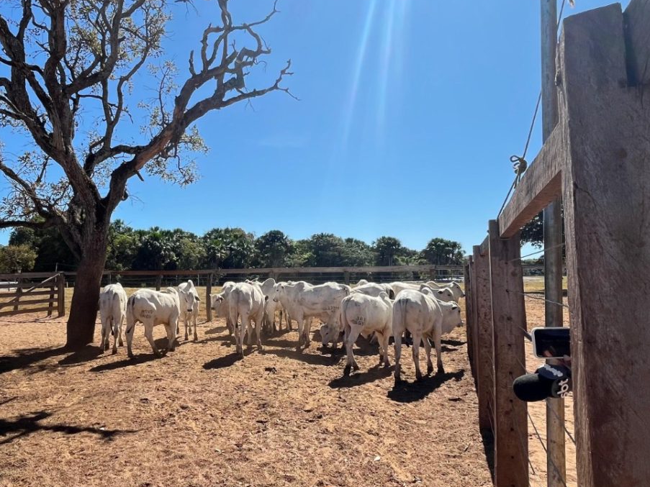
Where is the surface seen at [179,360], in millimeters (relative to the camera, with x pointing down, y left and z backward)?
(2534, 3169, -9190)

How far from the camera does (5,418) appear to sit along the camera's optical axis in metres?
5.47

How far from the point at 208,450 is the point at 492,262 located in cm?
367

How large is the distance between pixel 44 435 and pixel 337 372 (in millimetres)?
5322

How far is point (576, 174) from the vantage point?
1.15 m

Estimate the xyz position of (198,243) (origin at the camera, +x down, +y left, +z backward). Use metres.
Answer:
(0.06, 14.63, -48.89)

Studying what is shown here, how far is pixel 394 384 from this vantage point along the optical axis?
314 inches

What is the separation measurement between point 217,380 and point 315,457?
3.34 m

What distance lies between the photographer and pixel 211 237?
5439cm

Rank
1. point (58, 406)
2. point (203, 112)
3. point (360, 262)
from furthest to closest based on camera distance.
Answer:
point (360, 262) → point (203, 112) → point (58, 406)

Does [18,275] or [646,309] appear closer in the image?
[646,309]

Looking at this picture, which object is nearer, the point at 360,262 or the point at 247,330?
the point at 247,330

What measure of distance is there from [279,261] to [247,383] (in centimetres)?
4452

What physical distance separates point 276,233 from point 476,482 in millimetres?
48908

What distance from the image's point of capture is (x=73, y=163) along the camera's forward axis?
9.09 m

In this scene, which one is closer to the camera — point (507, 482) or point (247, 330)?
point (507, 482)

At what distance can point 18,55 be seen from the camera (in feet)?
29.0

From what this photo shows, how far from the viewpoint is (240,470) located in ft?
14.5

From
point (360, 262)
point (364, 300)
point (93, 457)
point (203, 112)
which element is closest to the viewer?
point (93, 457)

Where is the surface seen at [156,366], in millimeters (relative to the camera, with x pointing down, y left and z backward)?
(2488, 3427, -8546)

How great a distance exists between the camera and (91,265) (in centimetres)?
981

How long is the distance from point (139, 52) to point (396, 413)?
12214mm

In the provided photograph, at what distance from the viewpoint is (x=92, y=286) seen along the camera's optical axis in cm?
989
